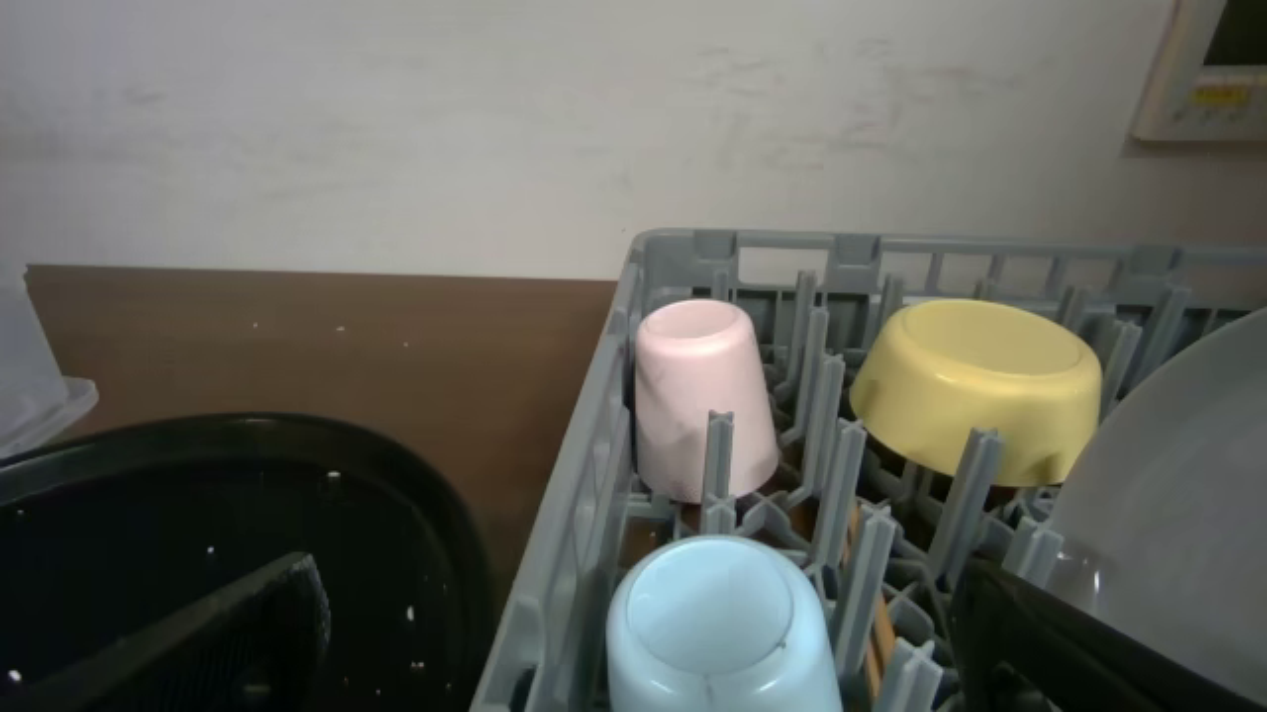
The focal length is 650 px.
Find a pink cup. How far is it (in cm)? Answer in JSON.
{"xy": [697, 358], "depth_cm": 29.7}
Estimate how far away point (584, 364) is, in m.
0.50
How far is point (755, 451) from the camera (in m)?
0.32
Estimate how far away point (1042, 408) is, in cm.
28.2
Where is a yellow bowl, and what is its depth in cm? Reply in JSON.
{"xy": [974, 364], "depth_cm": 29.3}
